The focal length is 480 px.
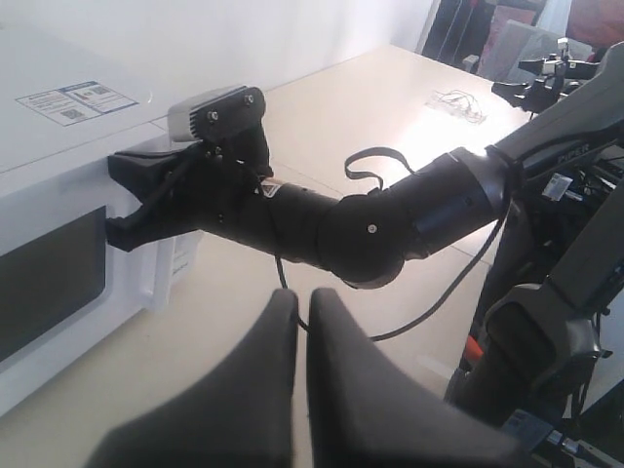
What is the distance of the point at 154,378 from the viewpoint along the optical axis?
53.7 cm

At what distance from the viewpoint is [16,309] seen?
39.1cm

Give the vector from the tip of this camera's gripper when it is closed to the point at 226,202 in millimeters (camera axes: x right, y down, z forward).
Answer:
(-73, -41, 290)

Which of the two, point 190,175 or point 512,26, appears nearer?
point 190,175

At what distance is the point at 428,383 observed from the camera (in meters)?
0.624

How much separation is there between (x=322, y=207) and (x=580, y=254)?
27.6 centimetres

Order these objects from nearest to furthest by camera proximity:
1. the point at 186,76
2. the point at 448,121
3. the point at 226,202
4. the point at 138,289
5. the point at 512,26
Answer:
the point at 226,202 → the point at 138,289 → the point at 186,76 → the point at 448,121 → the point at 512,26

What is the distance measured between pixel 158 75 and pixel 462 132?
845mm

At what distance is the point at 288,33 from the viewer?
4.069ft

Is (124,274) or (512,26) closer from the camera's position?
(124,274)

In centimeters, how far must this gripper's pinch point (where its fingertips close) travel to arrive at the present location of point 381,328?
58.4

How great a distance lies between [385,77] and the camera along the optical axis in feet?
5.279

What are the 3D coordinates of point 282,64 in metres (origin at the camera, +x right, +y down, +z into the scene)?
(-0.075, -0.393, 1.282)

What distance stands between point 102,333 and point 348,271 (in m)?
0.322

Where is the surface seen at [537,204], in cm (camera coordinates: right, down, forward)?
(52.9, -1.9, 112.6)

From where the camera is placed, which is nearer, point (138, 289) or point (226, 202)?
point (226, 202)

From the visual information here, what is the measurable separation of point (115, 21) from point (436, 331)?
0.691m

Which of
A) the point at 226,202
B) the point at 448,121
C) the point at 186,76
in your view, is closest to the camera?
the point at 226,202

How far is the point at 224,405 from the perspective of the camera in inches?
2.57

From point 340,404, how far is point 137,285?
20.54 inches

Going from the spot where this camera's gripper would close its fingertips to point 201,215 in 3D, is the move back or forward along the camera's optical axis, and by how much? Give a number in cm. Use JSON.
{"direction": "forward", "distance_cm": 30.2}

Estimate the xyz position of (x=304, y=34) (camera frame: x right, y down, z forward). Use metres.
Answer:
(-0.015, -0.483, 1.310)

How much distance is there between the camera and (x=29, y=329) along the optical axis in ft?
1.368

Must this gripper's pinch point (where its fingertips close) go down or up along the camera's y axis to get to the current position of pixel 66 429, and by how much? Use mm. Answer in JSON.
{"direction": "down", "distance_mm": 181}

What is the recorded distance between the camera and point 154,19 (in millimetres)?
840

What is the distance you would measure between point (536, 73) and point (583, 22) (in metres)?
1.333

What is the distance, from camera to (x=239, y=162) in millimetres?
419
